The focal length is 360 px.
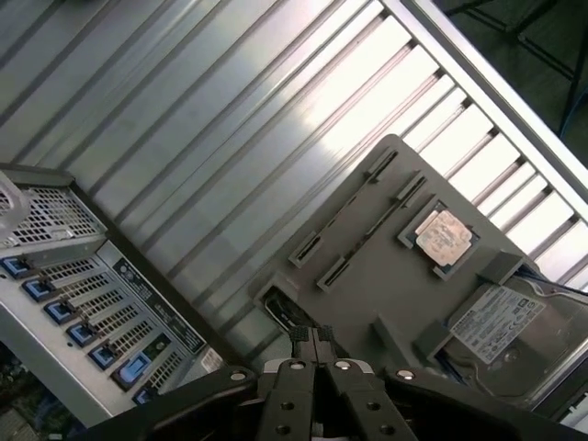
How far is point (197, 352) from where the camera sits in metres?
0.35

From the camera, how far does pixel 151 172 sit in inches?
14.48

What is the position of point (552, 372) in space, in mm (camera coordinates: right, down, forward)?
(160, 91, 220)

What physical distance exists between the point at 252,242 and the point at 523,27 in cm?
115.5

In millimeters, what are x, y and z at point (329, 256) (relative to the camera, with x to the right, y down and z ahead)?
(36, 31, 358)

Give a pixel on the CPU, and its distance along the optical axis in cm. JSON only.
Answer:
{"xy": [444, 238], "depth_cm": 34.2}

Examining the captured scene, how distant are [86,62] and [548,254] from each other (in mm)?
507

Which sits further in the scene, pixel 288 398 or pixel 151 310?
pixel 151 310

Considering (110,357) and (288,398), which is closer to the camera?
(288,398)

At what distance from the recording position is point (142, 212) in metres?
0.37

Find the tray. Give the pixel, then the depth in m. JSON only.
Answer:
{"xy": [387, 231], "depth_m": 0.355}

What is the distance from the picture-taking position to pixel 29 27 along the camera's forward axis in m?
0.36

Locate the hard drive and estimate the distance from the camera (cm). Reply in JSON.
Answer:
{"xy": [503, 329], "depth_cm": 28.0}

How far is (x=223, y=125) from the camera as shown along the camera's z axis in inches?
14.34

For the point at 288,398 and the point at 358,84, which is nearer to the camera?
the point at 288,398

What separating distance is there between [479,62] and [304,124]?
0.18 m

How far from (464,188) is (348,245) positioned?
13.0 centimetres

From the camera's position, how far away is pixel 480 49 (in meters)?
1.09

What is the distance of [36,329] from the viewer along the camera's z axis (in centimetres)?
21.0

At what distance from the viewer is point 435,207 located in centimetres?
34.4
